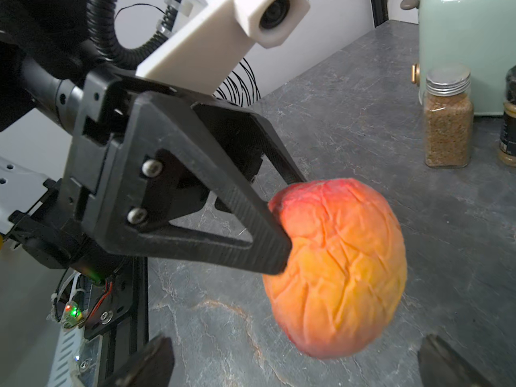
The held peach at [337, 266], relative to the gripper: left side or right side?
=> Right
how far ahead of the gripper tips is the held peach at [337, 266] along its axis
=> 0.8 cm
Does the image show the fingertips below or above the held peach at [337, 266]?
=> Below
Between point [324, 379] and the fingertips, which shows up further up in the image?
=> The fingertips
